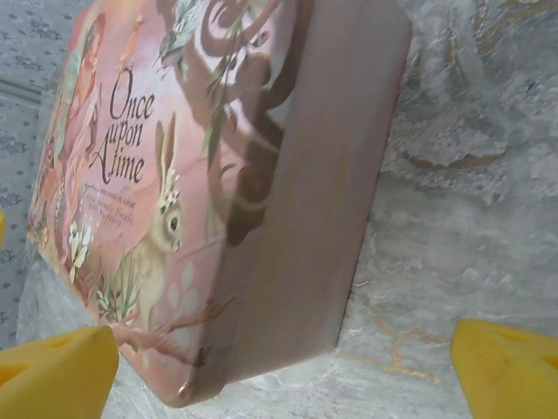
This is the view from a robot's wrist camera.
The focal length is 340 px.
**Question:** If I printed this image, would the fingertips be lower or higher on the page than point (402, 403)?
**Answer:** The fingertips are higher in the image.

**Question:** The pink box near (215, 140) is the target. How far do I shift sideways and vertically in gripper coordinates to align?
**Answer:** You'd move 22 mm left and 45 mm up.

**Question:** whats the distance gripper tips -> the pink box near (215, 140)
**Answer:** Around 64 mm to the pink box near (215, 140).

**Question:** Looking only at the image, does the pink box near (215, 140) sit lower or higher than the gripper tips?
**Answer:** In the image, the pink box near (215, 140) appears higher than the gripper tips.

